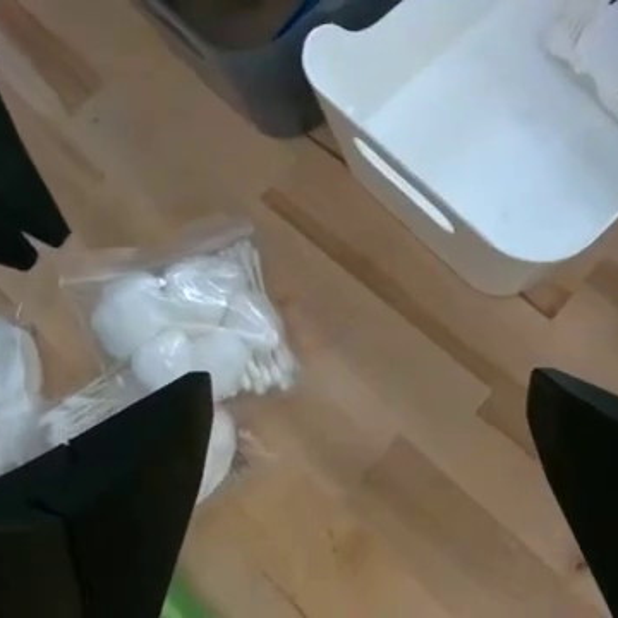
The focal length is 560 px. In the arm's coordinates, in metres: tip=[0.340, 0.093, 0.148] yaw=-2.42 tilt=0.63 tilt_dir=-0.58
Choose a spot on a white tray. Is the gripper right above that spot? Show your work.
White tray: at (505, 172)
Going straight down, the gripper lands at: (418, 430)
Gap right in the picture ≈ 0.049 m
Gap up in the picture ≈ 0.127 m
Picture right, in the arm's axes = (cos(yaw), sin(yaw)) = (cos(-2.42), sin(-2.42)) = (-0.751, -0.661)
Picture up, in the arm's axes = (-sin(yaw), cos(yaw)) = (0.661, -0.751)
Move = gap right × picture right + gap up × picture up = 0.049 × (-0.751, -0.661) + 0.127 × (0.661, -0.751) = (0.047, -0.128) m
Target = tip + move = (0.340, 0.093) + (0.047, -0.128) = (0.387, -0.035) m
Distance to move = √(0.047² + (-0.128)²) = 0.136 m
Lined up (within 0.02 m)? 0.136 ≥ 0.02, so no
